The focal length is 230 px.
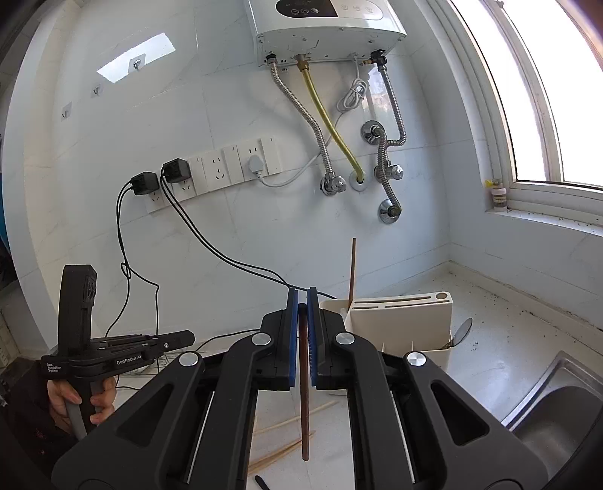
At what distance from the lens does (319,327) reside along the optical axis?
0.088 meters

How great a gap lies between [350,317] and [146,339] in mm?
283

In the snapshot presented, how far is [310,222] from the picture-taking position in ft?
1.791

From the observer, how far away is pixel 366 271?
59.4 centimetres

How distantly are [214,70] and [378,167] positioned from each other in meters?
0.462

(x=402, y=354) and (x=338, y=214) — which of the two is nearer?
(x=402, y=354)

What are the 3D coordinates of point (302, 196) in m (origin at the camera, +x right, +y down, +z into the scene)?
(0.007, -0.095, 0.530)

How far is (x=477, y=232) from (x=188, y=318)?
2.688ft

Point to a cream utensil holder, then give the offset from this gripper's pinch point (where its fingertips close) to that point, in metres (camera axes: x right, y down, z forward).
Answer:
(400, 320), offset (0.146, 0.085, 0.173)

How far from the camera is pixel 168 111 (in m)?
0.438

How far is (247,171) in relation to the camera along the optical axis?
0.492 metres

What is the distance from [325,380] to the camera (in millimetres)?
66

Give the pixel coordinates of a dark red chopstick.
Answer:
(304, 377)

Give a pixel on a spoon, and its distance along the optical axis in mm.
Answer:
[462, 332], 226 mm

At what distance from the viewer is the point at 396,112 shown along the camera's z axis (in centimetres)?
45.9

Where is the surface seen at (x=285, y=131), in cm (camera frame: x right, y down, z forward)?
(-3.3, -24.3, 49.1)

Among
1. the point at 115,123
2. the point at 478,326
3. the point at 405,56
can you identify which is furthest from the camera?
the point at 405,56

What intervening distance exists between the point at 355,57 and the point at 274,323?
61.2cm

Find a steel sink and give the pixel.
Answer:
(558, 415)

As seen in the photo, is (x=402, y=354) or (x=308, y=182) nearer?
(x=402, y=354)

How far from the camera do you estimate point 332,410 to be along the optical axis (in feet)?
1.026
